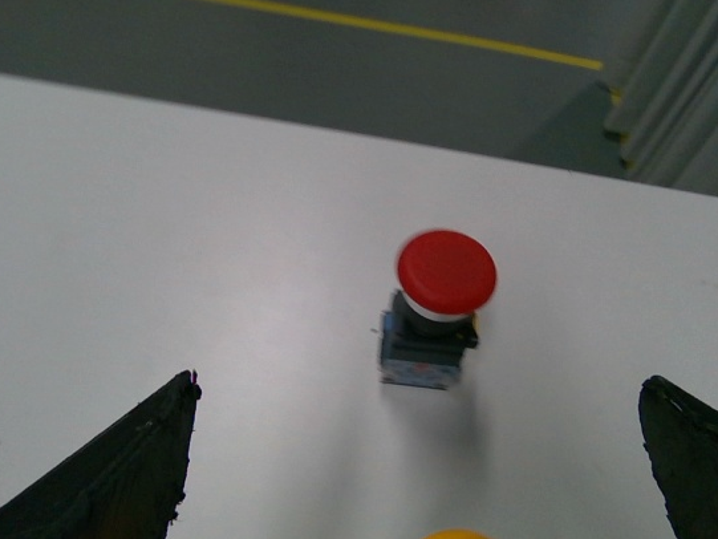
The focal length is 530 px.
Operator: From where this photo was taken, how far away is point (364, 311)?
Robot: The camera is 10.4 in from point (364, 311).
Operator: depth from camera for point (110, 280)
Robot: Its depth is about 10.4 in.
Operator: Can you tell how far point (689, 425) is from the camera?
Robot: 3.3 in or so.
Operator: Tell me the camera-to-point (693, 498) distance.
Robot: Estimated at 3.3 in.
